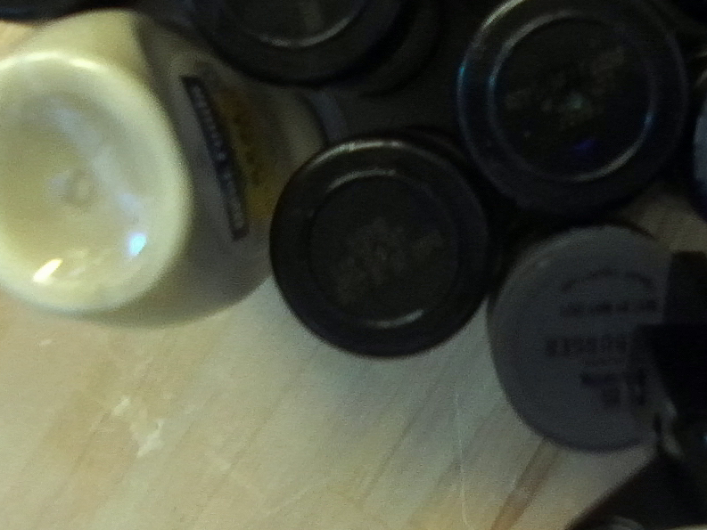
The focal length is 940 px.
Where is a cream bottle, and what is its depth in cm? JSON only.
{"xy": [122, 152], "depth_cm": 15.0}
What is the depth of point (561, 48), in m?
0.169
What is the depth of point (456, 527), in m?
0.305
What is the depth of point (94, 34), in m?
0.155
